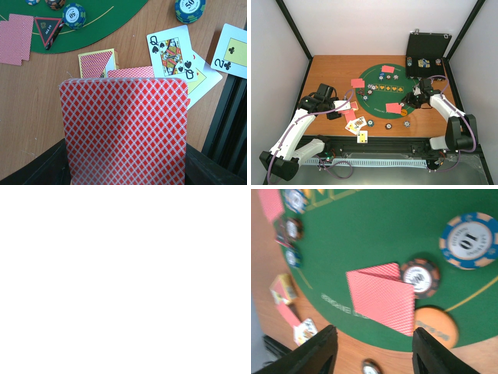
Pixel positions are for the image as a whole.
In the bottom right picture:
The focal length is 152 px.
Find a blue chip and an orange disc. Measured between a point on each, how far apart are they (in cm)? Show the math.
Blue chip: at (469, 241), depth ≈ 11.4 cm
Orange disc: at (435, 327), depth ≈ 15.3 cm
Gap across the image ≈ 7.9 cm
Depth gap = 15.3 - 11.4 = 3.9 cm
Distance = √(gap across the image² + depth gap²) = √(7.9² + 3.9²) = 8.8 cm
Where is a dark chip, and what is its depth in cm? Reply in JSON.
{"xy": [420, 277], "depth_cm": 14.6}
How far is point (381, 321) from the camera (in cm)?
20.1
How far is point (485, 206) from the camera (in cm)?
11.2
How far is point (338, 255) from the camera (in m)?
0.23
